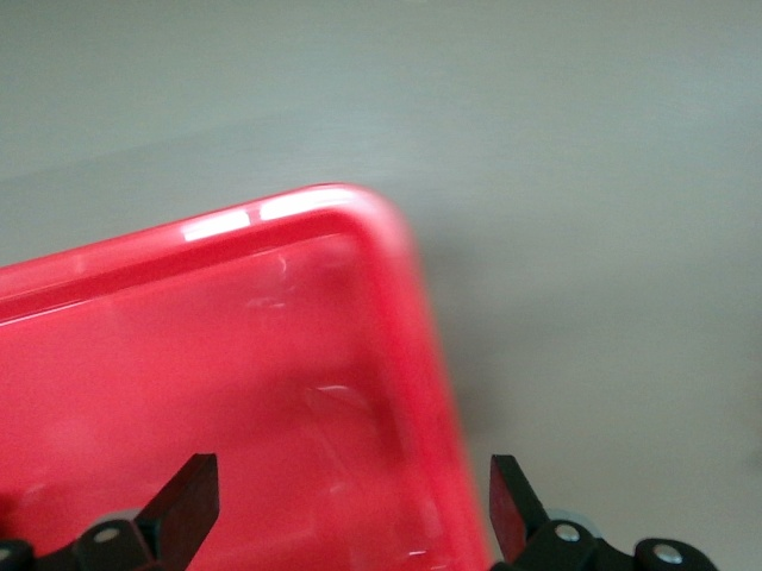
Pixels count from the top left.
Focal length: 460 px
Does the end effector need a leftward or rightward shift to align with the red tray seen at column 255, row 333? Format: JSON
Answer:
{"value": "left"}
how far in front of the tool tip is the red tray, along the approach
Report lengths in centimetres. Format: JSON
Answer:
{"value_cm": 8.6}
